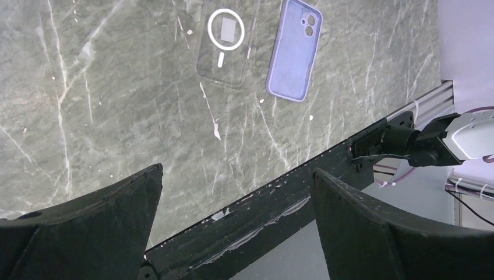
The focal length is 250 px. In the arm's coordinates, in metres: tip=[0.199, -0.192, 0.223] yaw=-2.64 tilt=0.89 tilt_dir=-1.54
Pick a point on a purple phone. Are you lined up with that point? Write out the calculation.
Purple phone: at (300, 20)
Where the gripper would land if lowered straight down: (164, 137)
Offset right in the image ≈ 0.213 m
Offset up in the image ≈ 0.181 m
Image right, in the arm's axes = (cos(yaw), sin(yaw)) = (cos(-2.64), sin(-2.64)) = (-0.877, -0.481)
Image up, in the arm's axes = (-sin(yaw), cos(yaw)) = (0.481, -0.877)
Move = offset right * image right + offset up * image up = 0.213 * (-0.877, -0.481) + 0.181 * (0.481, -0.877) = (-0.100, -0.261) m
Target = tip + move = (0.199, -0.192) + (-0.100, -0.261) = (0.099, -0.453) m
Distance to move = sqrt((-0.100)^2 + (-0.261)^2) = 0.280 m
Lined up (within 0.02 m)? 0.280 >= 0.02, so no
